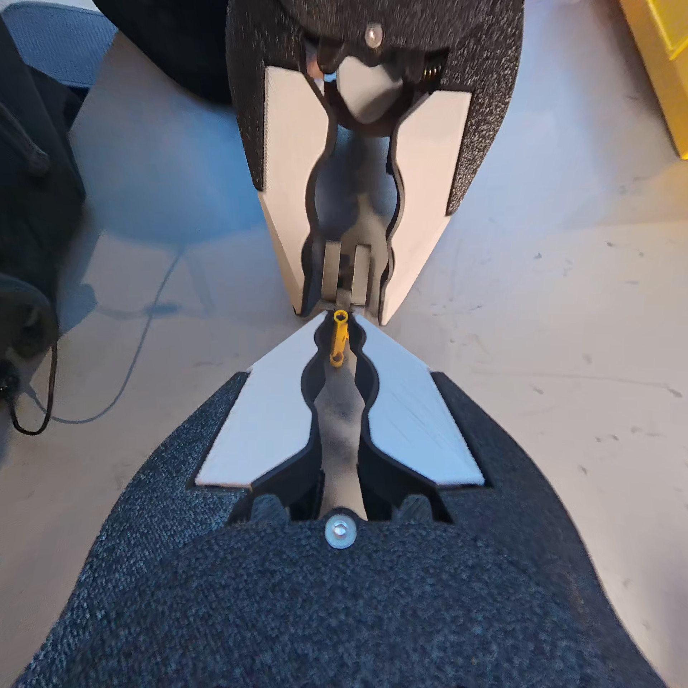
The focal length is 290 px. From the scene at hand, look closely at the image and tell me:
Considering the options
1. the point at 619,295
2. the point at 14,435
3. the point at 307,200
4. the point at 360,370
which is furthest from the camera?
the point at 619,295

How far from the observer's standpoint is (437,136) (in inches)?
4.29

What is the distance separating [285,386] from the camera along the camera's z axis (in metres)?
0.089

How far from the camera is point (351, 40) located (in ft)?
0.307

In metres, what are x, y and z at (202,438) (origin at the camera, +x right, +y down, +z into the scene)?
(-0.036, 0.024, 0.073)

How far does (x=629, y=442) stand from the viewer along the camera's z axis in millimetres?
164

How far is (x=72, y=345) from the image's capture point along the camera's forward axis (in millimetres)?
162

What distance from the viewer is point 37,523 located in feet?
0.472

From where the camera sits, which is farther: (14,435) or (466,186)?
(14,435)

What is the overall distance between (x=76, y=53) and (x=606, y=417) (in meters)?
0.529

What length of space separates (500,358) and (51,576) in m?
0.258

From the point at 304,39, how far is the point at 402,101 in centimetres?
4.6

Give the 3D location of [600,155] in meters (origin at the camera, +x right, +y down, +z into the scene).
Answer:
(0.181, -0.133, 0.204)

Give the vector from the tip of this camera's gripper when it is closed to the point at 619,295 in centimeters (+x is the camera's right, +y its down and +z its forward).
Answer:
(17.4, -1.6, 3.0)

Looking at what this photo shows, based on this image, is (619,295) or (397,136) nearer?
(397,136)

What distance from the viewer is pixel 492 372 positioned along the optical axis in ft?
0.555

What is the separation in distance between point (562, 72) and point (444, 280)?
0.198 metres

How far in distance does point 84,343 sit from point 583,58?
1.315ft

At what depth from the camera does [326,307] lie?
172 mm

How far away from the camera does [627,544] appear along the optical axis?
15.3cm

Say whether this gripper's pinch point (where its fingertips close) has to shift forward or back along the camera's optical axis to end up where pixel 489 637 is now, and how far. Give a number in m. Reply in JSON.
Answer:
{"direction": "back", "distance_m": 0.112}

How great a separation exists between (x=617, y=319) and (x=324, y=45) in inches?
8.36

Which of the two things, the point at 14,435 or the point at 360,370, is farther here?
the point at 14,435

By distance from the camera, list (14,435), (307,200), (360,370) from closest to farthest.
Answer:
(360,370), (307,200), (14,435)

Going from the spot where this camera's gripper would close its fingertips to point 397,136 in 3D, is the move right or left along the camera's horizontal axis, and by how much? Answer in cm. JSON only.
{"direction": "right", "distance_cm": 2.0}

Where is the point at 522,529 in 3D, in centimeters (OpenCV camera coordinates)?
(3.4, 3.6, 5.5)

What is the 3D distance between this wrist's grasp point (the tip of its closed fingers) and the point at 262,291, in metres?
0.056
